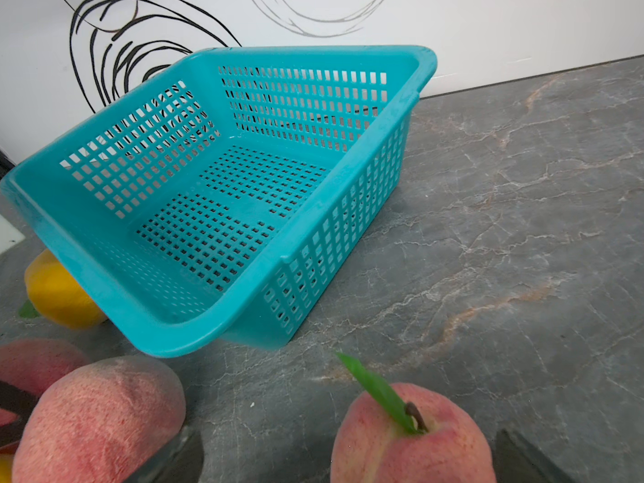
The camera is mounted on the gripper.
- What is the depth value of point (x=609, y=27) (cm)?
- 32.5 cm.
- When you look at this photo, can you tell me which of the two, point (x=262, y=245) or point (x=351, y=390), is positioned farther away from the camera that took it?
- Point (x=262, y=245).
- depth from camera for the leafed pink peach at (x=413, y=455)
(Unit: cm)
- 11.4 cm.
